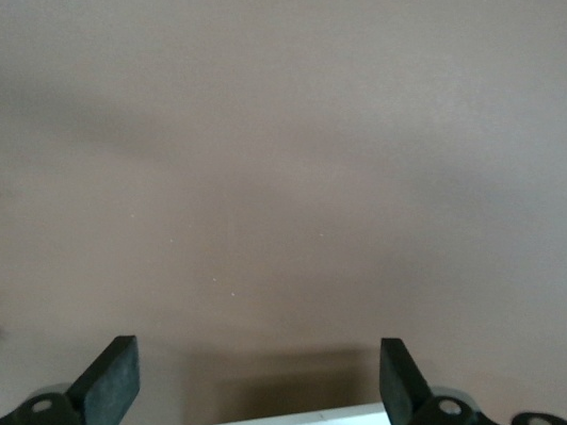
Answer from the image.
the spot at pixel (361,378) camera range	495 millimeters
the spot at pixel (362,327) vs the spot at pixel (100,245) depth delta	75 millimeters
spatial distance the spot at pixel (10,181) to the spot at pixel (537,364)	626 millimeters
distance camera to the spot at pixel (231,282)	423 millimeters
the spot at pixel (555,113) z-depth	394 millimeters
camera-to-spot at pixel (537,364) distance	523 millimeters
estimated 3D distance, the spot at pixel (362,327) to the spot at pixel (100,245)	290 millimeters
